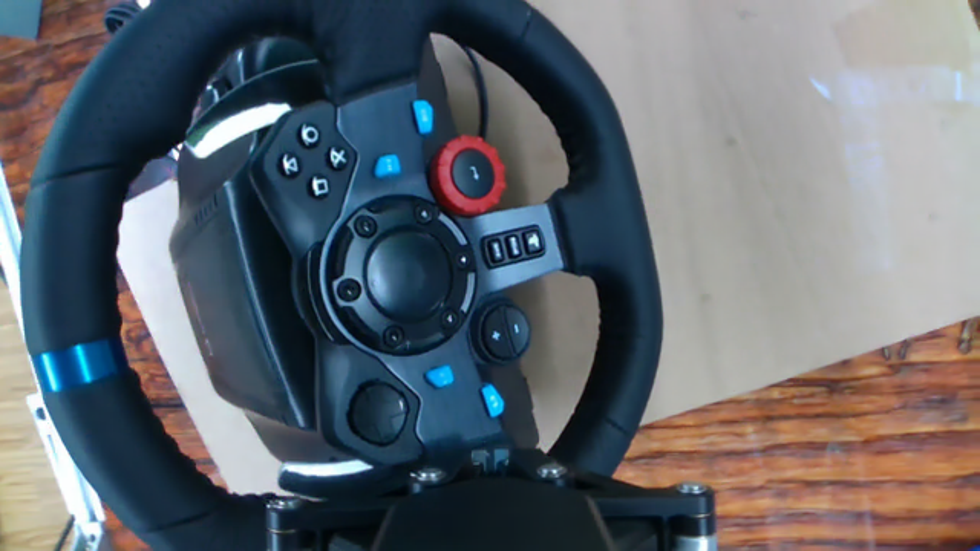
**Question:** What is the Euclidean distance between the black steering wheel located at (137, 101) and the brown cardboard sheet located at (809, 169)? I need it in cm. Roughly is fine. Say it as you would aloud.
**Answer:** thirty-five centimetres

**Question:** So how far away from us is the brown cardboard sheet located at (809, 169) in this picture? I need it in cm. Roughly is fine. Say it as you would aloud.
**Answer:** forty centimetres

